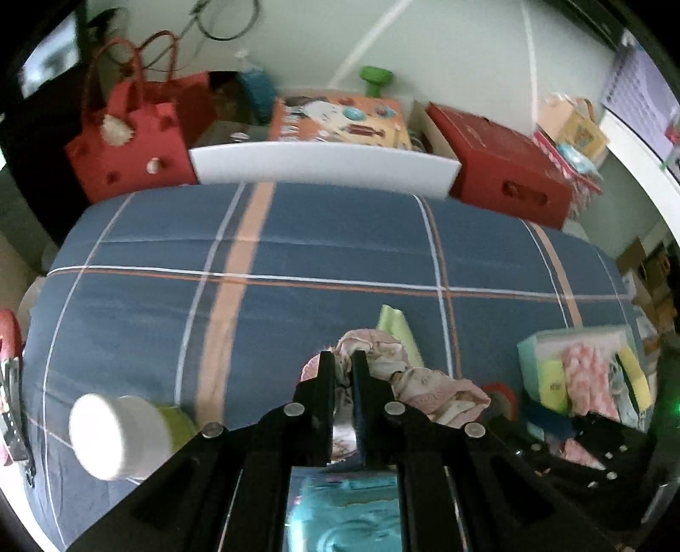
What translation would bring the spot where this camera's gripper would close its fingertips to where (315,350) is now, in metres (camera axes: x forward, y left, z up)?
(0.081, 0.018, -0.013)

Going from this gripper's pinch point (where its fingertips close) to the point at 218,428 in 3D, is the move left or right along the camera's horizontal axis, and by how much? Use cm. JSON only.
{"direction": "left", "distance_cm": 3.5}

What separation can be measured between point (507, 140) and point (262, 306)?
613mm

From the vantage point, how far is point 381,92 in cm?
47.6

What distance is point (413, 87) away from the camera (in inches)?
18.09

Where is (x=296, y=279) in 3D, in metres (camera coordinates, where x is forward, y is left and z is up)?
(0.243, 0.039, 0.012)

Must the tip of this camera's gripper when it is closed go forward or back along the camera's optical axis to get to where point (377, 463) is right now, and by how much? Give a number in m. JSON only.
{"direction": "back", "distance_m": 0.070}

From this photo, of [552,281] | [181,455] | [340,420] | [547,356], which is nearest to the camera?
[181,455]

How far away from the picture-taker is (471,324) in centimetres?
23.5

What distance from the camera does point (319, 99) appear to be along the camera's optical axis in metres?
0.39

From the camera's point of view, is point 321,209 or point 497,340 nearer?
point 497,340

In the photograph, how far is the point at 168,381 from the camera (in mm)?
181

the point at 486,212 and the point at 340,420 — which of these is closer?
the point at 340,420

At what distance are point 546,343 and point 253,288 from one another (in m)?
0.32

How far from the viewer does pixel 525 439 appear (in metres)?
0.12

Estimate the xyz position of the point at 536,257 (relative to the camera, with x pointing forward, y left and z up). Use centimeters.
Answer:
(30.0, -28.9, 5.1)

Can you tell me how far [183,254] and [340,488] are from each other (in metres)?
0.26

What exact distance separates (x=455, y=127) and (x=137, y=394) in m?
0.63

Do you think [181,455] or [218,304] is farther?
[218,304]

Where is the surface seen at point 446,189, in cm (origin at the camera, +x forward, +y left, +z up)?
(36.8, -17.1, 16.3)

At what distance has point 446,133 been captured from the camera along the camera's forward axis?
429 mm

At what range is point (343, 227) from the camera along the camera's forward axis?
282 mm

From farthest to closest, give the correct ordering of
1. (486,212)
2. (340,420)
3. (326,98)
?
(326,98) → (486,212) → (340,420)

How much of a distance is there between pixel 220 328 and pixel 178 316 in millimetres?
47

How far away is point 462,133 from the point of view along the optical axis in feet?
1.26

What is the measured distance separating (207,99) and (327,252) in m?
0.36

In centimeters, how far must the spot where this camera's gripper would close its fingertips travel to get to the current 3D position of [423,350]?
11.7
